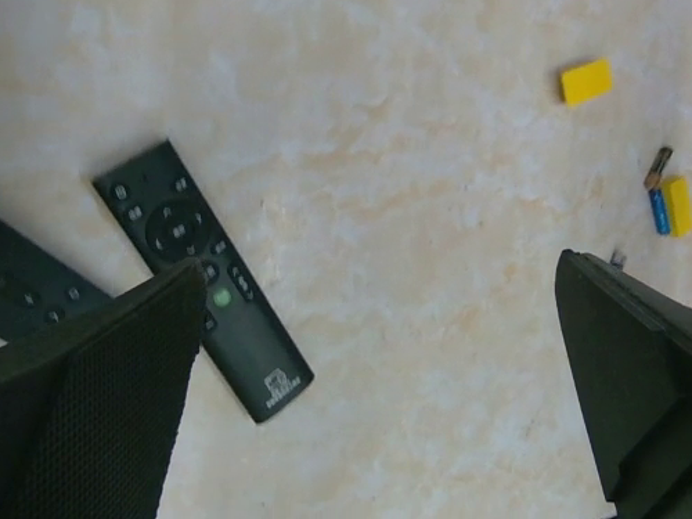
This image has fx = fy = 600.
Along where the gripper points, the separation between its tips and the small yellow block at (674, 188) is 25.3 cm.
Moving straight along its axis, the tool tip reaches the level of the black remote control at (148, 190) after 9.7 cm.
Taken left-right from the claw, the black remote control at (148, 190) is located 11.2 cm left.
The lateral offset of the small yellow block at (674, 188) from the gripper fingertips is 24.7 cm right.
